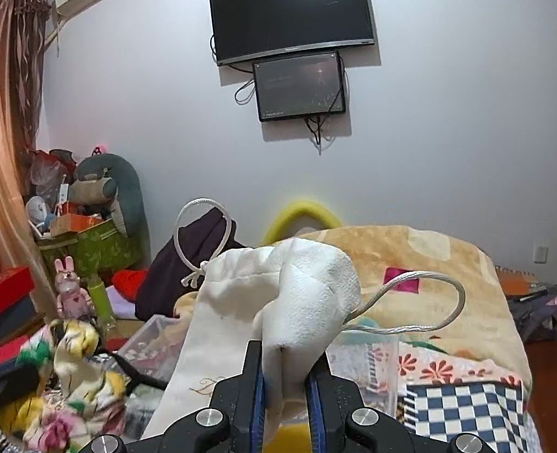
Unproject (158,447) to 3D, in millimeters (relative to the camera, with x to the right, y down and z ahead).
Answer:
(-29, 52, 65)

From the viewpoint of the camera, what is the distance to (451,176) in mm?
1435

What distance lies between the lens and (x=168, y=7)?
1502 mm

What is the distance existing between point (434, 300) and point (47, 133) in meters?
2.42

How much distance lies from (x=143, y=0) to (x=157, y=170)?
1.04m

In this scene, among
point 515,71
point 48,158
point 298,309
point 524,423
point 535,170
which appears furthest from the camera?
point 48,158

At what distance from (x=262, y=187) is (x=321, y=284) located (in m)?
1.59

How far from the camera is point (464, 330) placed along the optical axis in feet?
1.80

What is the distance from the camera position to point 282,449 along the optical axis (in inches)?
7.09

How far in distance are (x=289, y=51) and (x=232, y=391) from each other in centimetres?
155.3

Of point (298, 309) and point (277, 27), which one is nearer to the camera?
point (298, 309)

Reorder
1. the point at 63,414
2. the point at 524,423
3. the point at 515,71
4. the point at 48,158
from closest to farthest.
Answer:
the point at 63,414, the point at 524,423, the point at 515,71, the point at 48,158

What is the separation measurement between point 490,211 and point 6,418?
177.5 centimetres

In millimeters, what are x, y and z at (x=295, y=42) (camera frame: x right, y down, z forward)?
(75, -835, 1368)

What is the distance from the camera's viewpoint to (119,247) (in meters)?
1.68

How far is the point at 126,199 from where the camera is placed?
170.9 cm

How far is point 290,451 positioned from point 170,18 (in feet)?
6.38

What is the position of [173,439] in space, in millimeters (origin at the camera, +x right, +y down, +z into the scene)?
(-24, 48, 63)

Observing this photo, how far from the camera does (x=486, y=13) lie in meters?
1.15

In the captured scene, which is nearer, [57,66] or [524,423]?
[524,423]

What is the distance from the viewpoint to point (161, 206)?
1834 millimetres

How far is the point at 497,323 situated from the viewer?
0.56 meters

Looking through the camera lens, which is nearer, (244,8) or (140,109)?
(244,8)
